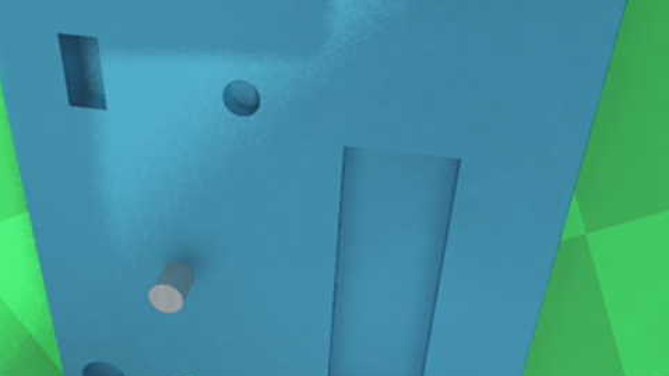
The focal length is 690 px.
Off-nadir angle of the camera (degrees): 29
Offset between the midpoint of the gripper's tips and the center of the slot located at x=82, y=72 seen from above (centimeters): 9
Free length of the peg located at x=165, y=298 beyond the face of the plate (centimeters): 1
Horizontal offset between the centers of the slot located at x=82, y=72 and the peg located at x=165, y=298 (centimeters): 5
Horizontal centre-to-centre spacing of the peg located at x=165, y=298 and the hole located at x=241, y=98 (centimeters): 5
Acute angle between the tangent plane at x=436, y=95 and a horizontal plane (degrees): 0
